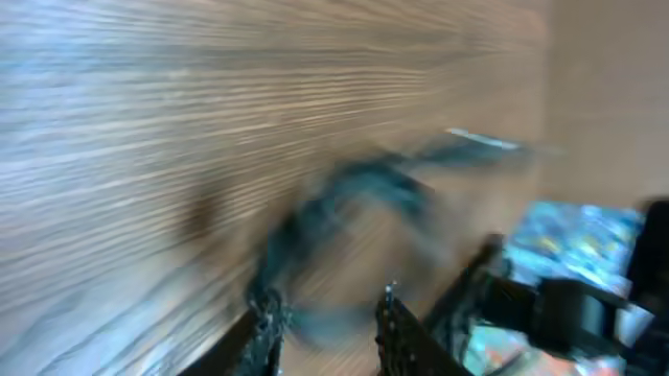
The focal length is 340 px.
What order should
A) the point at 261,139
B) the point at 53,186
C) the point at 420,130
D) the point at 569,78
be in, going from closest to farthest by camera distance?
1. the point at 53,186
2. the point at 261,139
3. the point at 420,130
4. the point at 569,78

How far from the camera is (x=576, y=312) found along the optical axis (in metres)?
0.36

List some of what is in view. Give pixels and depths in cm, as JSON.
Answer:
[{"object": "blurred coil", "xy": [345, 193], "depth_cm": 24.8}]

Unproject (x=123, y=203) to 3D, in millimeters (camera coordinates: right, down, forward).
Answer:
(-90, 6, 143)

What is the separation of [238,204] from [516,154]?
0.63 metres

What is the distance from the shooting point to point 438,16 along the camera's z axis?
34.5 centimetres

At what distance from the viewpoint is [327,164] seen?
0.24m

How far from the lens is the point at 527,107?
0.69m

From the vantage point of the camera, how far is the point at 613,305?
361 mm

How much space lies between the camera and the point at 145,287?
154 millimetres

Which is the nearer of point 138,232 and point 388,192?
point 138,232

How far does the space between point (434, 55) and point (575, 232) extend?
0.83m

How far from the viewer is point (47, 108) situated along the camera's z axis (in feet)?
0.40

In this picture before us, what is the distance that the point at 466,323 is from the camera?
420 mm

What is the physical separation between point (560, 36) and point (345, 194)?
32.52 inches

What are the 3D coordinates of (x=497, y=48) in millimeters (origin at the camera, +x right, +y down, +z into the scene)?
(240, -209, 501)

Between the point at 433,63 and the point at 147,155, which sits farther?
the point at 433,63

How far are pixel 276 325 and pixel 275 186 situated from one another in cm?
12.9
